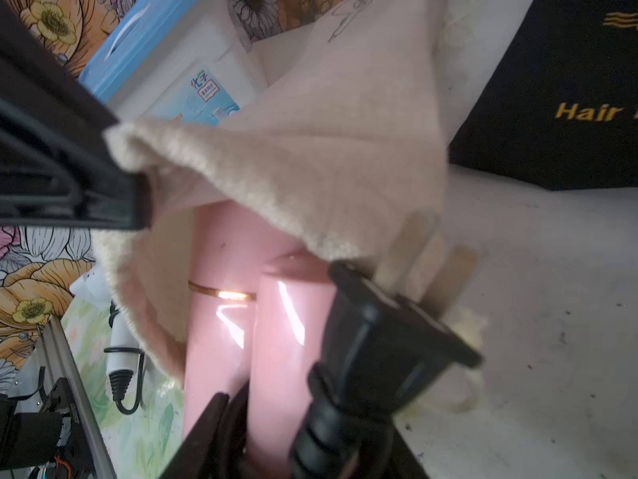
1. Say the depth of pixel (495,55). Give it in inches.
11.5 inches
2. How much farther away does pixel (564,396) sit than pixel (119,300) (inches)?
3.7 inches
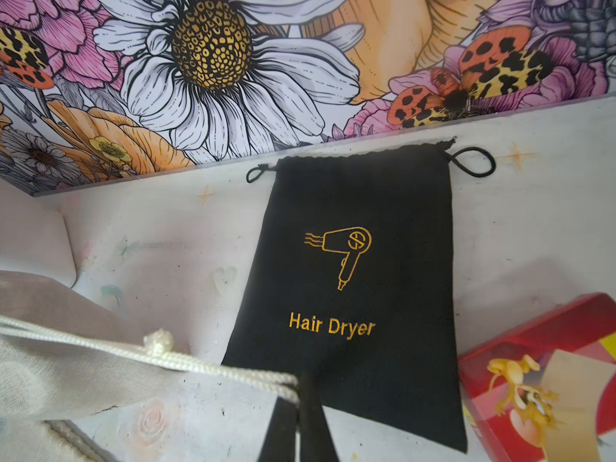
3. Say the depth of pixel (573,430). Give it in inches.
5.9 inches
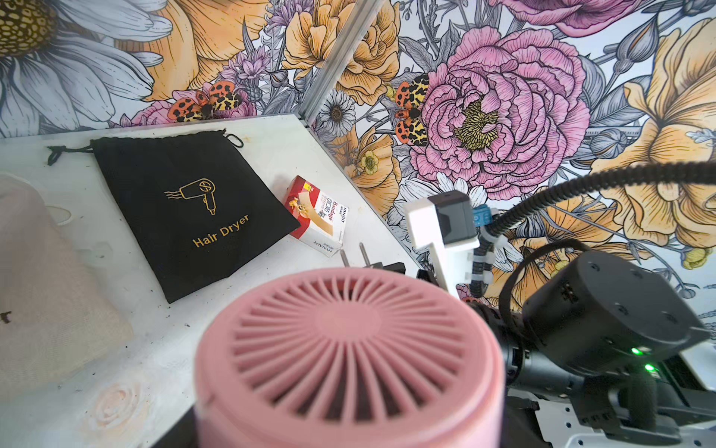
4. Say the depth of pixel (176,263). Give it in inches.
13.4 inches
